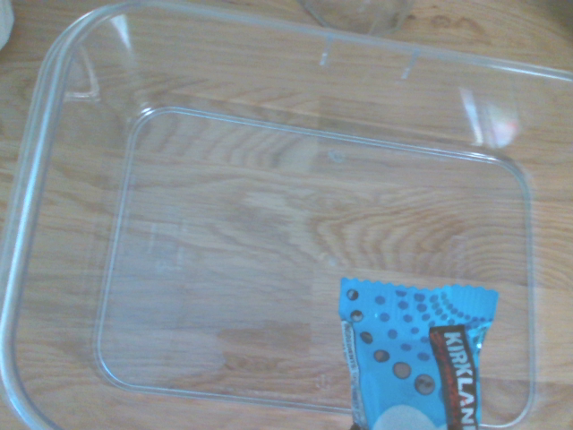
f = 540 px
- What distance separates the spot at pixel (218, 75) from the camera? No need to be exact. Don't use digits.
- Thirty-two centimetres.
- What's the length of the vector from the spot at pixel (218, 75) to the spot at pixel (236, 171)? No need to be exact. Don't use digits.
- Six centimetres.
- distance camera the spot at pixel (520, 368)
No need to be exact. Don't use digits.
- Thirty centimetres.
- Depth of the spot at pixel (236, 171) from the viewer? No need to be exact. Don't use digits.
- Thirty centimetres.
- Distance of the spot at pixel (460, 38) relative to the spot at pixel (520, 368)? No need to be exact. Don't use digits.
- Twenty centimetres.
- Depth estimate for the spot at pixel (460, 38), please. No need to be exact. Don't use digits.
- Thirty-four centimetres.
